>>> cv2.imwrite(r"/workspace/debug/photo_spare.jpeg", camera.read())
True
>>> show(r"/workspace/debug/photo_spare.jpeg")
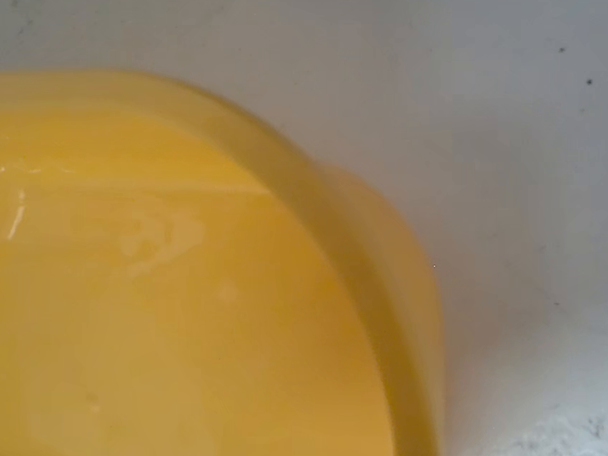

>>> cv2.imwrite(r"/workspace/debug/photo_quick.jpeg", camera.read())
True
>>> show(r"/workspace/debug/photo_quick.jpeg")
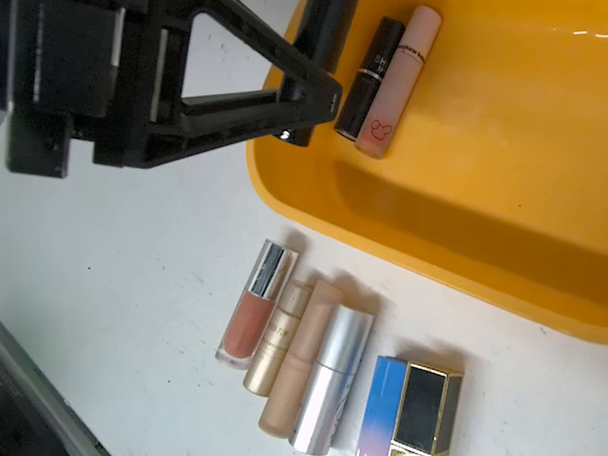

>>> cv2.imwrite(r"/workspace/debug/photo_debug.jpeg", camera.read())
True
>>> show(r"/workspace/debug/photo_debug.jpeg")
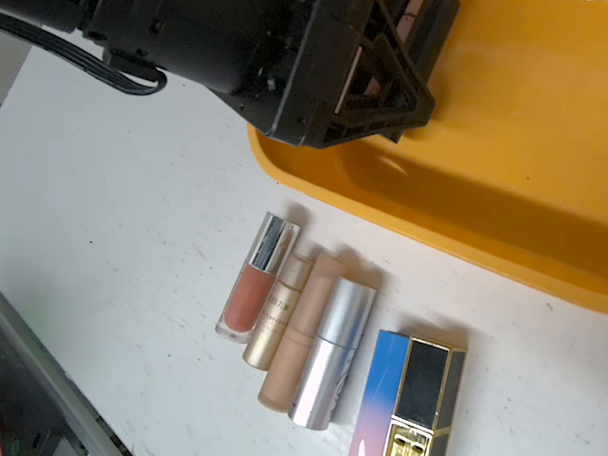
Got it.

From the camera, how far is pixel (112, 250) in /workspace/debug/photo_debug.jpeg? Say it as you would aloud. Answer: forty-three centimetres
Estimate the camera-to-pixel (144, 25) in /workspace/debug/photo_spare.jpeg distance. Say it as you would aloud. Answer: seventeen centimetres
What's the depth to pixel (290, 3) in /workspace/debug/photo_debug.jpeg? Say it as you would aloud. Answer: nineteen centimetres
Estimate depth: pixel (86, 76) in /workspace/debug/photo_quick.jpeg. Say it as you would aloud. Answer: fifteen centimetres
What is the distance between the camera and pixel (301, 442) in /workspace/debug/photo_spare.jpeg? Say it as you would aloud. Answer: fifteen centimetres
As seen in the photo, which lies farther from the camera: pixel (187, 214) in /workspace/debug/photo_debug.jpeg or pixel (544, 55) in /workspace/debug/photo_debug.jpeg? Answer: pixel (187, 214) in /workspace/debug/photo_debug.jpeg
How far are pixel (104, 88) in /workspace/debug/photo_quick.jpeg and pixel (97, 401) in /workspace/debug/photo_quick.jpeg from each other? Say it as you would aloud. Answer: thirty centimetres
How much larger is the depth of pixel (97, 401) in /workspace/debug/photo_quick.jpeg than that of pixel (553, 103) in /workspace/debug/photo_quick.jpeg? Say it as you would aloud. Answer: sixteen centimetres
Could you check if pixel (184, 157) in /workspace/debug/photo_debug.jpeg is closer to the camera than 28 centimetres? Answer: no
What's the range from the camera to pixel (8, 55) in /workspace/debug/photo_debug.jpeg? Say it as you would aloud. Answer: sixty-seven centimetres
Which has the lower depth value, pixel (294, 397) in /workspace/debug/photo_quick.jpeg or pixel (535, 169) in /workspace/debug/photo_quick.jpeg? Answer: pixel (535, 169) in /workspace/debug/photo_quick.jpeg
